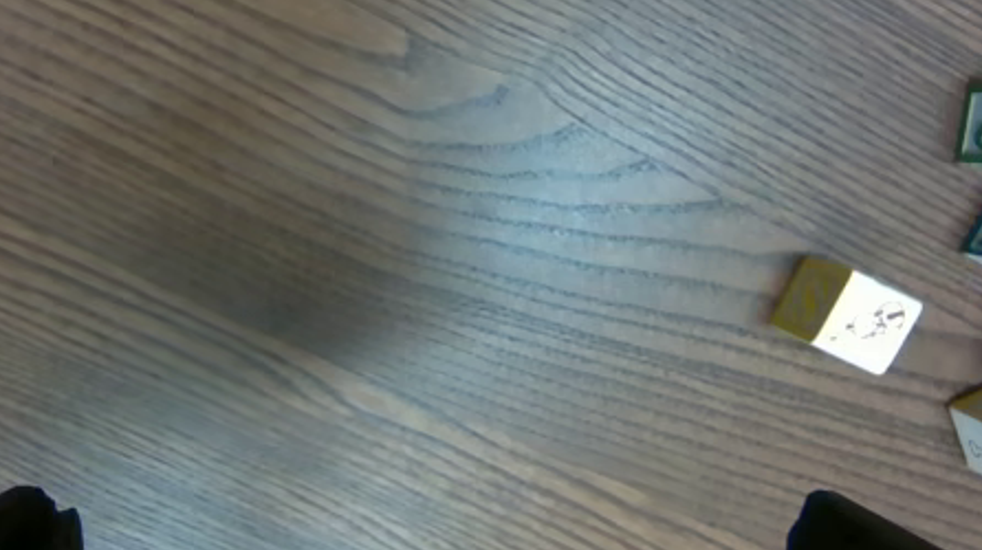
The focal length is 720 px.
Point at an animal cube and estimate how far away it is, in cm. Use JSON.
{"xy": [842, 311], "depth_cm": 25.1}
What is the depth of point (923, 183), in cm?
27.6
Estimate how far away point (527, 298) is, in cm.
27.6
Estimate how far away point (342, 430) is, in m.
0.281
